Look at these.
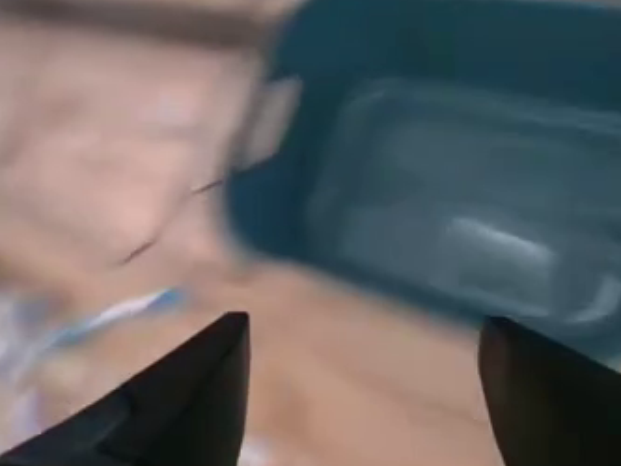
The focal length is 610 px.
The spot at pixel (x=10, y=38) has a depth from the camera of 52.4 centimetres.
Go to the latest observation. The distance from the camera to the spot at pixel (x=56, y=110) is 47.9 centimetres.
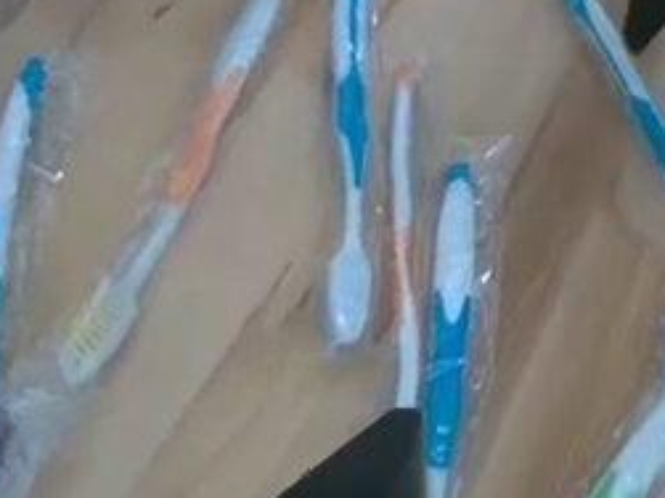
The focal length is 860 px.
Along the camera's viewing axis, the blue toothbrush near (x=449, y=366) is 27.8 centimetres out.
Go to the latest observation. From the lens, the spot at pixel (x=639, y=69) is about 38.7 centimetres away.
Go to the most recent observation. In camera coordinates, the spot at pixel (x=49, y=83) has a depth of 29.8 centimetres.
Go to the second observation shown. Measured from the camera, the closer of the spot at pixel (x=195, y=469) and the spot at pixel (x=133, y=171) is the spot at pixel (x=195, y=469).
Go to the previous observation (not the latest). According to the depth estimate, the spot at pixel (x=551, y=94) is 30.6 centimetres from the camera.
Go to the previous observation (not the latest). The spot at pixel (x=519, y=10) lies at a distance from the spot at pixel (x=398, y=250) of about 13.6 centimetres.
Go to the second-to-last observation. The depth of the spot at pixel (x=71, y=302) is 42.5 centimetres.
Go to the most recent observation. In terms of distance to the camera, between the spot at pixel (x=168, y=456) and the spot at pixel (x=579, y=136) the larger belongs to the spot at pixel (x=579, y=136).
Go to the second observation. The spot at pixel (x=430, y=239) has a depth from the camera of 30.6 centimetres.
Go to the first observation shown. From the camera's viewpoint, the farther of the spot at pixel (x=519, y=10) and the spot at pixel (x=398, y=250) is the spot at pixel (x=398, y=250).
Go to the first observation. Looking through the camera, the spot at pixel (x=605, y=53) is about 26.2 centimetres away.
